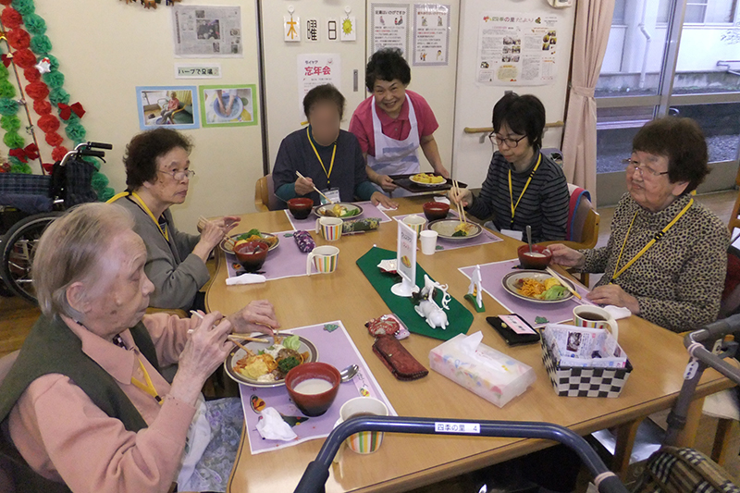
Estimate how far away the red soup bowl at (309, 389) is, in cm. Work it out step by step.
Edge pixels: (284, 380), (341, 380)
True size ≈ 13.5 cm
Size in the image = 341 - 284 = 57 px
Focal length ≈ 510 px
Distance = focal length * true size / size in the image = 510 * 13.5 / 57 = 120.8 cm
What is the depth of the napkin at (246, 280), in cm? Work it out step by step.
Edge pixels: (225, 281), (265, 277)
True size ≈ 14.5 cm
Size in the image = sqrt((265 - 225)^2 + (281 - 277)^2) = 40 px
Distance = focal length * true size / size in the image = 510 * 14.5 / 40 = 184.9 cm
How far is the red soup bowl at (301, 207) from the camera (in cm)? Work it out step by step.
Edge pixels: (287, 204), (313, 204)
True size ≈ 12.8 cm
Size in the image = 313 - 287 = 26 px
Distance = focal length * true size / size in the image = 510 * 12.8 / 26 = 251.1 cm
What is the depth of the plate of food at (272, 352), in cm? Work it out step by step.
Edge pixels: (227, 375), (316, 348)
True size ≈ 24.6 cm
Size in the image = sqrt((316 - 227)^2 + (375 - 348)^2) = 93 px
Distance = focal length * true size / size in the image = 510 * 24.6 / 93 = 134.9 cm
